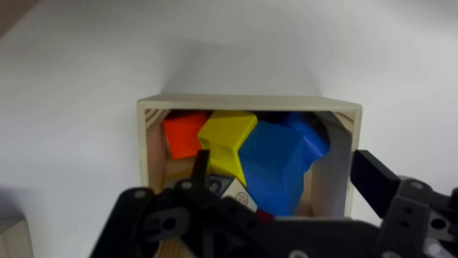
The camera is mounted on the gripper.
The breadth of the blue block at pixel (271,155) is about 4.4 centimeters.
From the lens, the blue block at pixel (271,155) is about 16.7 centimeters away.
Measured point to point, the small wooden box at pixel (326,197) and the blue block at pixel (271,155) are 7.0 centimeters apart.
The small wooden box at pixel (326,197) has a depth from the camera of 20.2 centimeters.
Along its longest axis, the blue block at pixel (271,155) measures 6.3 centimeters.
